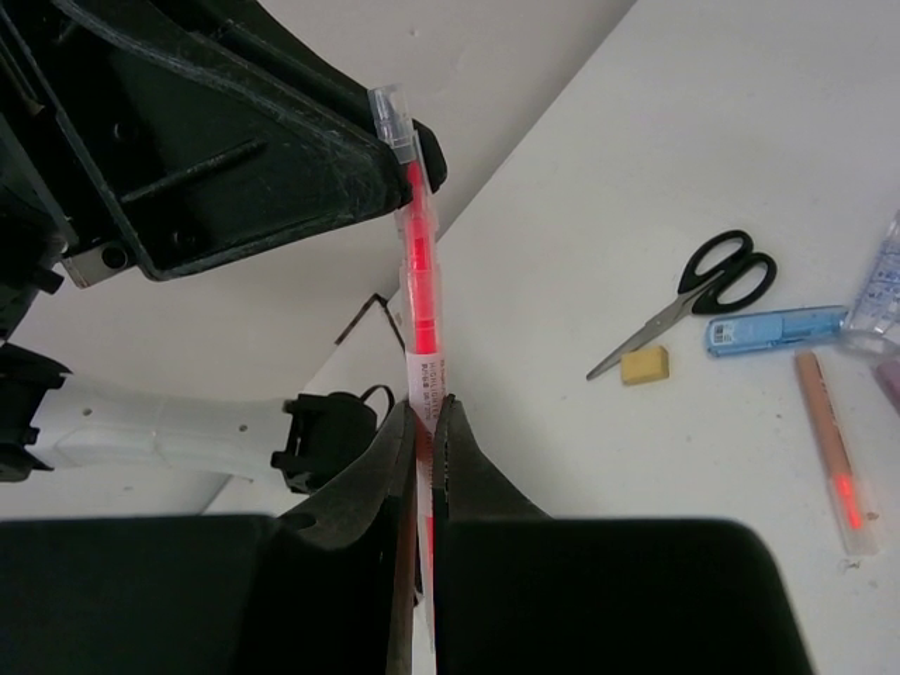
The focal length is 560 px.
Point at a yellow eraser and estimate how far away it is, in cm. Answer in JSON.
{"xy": [647, 366], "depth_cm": 39.8}
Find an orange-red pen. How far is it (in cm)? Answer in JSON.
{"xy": [834, 456], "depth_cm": 29.5}
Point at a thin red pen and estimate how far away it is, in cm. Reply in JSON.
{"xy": [418, 267], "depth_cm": 12.8}
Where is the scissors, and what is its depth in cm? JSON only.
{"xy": [701, 291], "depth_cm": 40.0}
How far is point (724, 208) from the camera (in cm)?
41.7
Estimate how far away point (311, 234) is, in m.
0.137
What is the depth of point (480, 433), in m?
0.507
